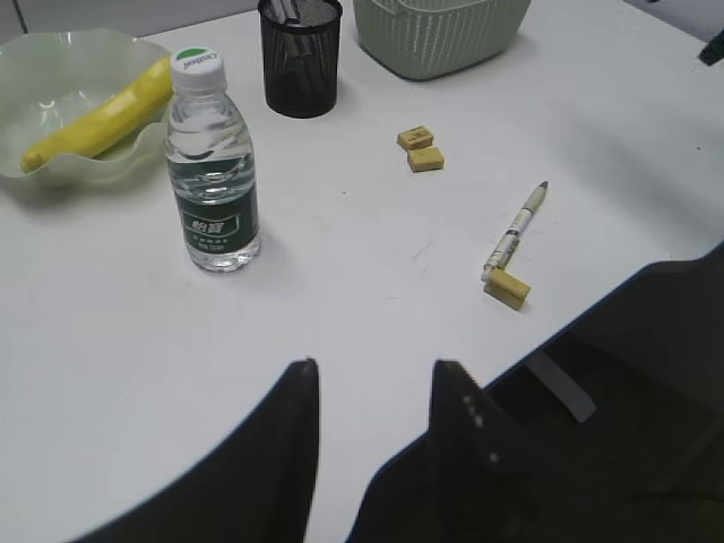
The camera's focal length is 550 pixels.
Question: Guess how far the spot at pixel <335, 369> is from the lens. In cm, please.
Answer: About 39.2 centimetres.

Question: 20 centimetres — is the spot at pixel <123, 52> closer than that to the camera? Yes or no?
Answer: No.

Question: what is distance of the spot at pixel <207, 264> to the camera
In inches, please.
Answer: About 17.0 inches.

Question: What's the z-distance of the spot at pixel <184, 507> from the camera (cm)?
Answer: About 6.7 centimetres.

